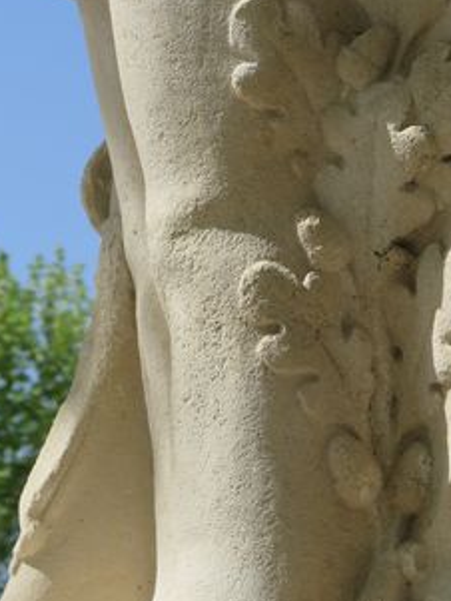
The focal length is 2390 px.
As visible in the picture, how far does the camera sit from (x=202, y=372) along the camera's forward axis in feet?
9.83

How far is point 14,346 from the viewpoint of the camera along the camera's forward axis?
14.4m

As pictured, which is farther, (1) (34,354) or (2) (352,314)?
(1) (34,354)

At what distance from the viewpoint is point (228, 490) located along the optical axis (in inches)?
116

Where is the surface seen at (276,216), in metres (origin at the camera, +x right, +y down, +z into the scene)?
(0.06, -0.11, 3.01)

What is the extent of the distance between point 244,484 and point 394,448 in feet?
0.68

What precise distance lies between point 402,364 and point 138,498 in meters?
0.51

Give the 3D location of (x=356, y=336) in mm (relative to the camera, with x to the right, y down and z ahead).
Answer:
(165, 45, 3001)

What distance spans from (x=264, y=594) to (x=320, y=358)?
0.30 m

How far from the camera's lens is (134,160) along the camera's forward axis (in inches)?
126

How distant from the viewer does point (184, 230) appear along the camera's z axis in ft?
9.88

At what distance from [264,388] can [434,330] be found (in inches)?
8.8

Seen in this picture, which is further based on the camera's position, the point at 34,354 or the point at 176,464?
the point at 34,354

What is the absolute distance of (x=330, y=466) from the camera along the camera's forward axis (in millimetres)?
2970

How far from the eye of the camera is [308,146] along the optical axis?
3.05 meters

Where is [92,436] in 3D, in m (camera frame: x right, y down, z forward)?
(-0.18, 0.19, 3.33)

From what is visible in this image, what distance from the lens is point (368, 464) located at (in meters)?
2.98

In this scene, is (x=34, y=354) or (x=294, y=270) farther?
(x=34, y=354)

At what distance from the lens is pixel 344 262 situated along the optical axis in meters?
3.01

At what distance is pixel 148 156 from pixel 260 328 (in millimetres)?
275

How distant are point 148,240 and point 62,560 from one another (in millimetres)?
532
